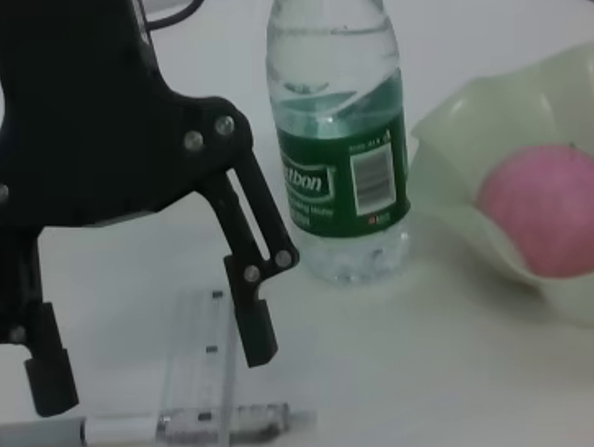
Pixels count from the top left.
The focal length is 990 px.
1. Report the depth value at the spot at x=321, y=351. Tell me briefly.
43.8 centimeters from the camera.
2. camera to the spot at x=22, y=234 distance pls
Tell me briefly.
Roughly 30.1 centimeters from the viewpoint.
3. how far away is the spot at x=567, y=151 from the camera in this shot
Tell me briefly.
43.8 centimeters or so.
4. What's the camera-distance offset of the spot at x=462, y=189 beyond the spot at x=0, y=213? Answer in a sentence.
My estimate is 18.6 centimeters.
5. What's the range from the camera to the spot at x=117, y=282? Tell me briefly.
Roughly 50.6 centimeters.
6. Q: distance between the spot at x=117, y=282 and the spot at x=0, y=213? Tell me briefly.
21.9 centimeters or so.
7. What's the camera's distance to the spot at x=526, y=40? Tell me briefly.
69.2 centimeters.
